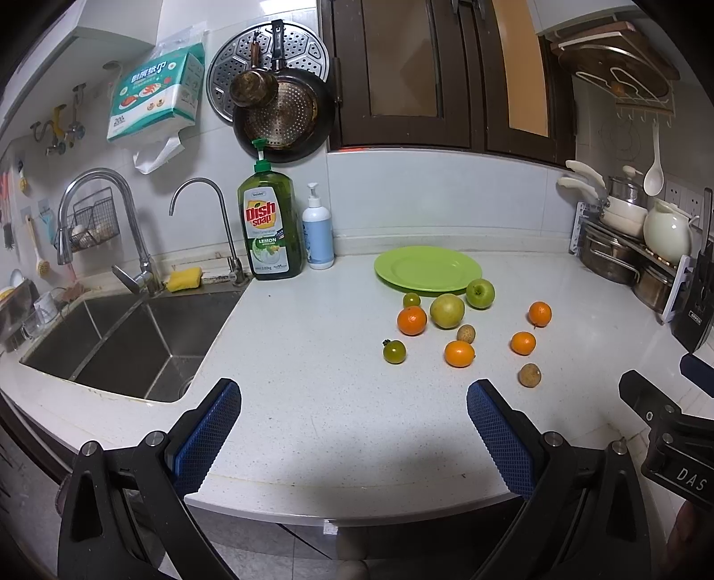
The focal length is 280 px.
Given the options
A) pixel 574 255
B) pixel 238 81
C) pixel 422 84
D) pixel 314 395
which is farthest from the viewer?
pixel 574 255

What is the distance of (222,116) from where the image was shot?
0.470m

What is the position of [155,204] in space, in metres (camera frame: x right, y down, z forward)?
(-0.537, -0.268, 0.564)

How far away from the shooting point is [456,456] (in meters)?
0.213

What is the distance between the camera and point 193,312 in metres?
0.594

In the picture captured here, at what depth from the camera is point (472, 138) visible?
56.9 cm

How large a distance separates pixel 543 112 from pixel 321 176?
0.695 meters

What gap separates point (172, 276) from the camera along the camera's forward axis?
590 millimetres

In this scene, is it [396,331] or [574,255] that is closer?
[396,331]

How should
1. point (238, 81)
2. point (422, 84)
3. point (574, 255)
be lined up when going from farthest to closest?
point (574, 255)
point (422, 84)
point (238, 81)

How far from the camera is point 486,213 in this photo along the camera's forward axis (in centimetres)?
61.2

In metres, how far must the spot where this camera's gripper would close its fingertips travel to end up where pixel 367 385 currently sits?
0.183

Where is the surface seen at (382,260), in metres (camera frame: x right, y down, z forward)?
(0.060, -0.090, 0.569)

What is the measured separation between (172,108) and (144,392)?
667mm

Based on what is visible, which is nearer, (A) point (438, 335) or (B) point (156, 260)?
(A) point (438, 335)

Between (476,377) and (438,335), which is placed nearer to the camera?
(476,377)

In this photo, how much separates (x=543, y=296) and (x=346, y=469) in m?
0.468

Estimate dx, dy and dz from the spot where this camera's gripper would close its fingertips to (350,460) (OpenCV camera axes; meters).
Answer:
(-0.003, 0.109, 0.091)

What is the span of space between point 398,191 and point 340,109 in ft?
0.828

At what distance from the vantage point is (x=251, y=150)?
0.506 m

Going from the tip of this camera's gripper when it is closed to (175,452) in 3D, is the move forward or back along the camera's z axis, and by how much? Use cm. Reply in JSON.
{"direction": "back", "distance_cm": 7.1}

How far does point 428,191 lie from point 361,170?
0.535ft

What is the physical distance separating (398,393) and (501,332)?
0.645ft

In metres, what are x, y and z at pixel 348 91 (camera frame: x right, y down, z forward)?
(-0.012, -0.508, 0.514)

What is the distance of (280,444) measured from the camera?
0.777ft

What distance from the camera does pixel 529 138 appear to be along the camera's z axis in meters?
0.550

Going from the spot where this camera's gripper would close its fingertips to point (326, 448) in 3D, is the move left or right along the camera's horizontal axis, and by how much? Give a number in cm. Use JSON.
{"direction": "left", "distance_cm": 2.5}
